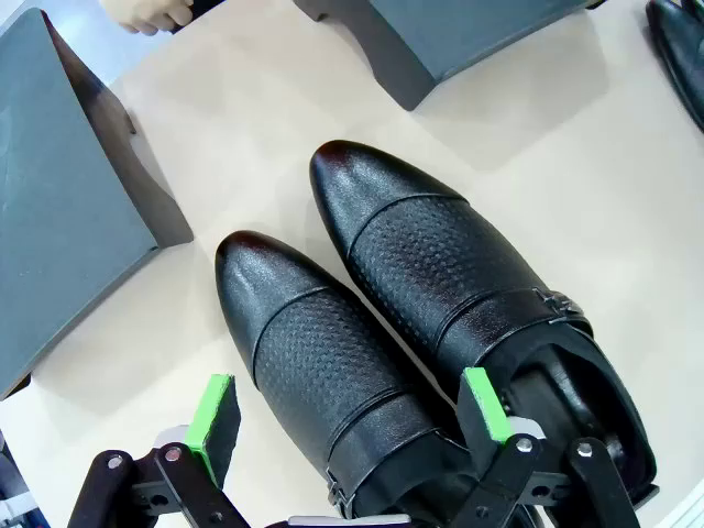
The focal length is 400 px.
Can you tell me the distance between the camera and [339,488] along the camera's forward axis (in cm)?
16.4

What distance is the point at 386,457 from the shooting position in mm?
151

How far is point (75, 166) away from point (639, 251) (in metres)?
0.383

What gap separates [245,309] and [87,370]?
170 mm

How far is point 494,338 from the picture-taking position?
156mm

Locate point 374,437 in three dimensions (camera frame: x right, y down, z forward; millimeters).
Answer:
(10, 71, 159)

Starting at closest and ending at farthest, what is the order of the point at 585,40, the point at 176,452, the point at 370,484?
the point at 176,452
the point at 370,484
the point at 585,40

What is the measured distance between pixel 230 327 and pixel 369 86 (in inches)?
7.62

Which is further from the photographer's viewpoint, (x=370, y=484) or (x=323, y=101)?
(x=323, y=101)

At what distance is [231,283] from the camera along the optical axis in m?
0.224

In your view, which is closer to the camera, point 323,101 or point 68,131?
point 68,131

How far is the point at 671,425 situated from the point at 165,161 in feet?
1.452

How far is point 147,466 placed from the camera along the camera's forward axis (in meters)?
0.088

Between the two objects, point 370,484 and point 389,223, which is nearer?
point 370,484

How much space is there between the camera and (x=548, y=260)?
0.797 ft

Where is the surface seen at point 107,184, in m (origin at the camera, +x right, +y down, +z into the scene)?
(-0.143, -0.050, 0.200)

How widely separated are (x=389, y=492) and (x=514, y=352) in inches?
2.99

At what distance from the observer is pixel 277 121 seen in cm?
27.4

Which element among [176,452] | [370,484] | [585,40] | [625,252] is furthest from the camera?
[585,40]

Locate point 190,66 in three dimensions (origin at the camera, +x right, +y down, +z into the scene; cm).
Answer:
(-13.7, -17.4, 29.1)

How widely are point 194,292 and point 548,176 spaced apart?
0.852 feet

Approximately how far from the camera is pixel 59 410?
10.34 inches

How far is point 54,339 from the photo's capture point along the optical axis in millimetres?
210
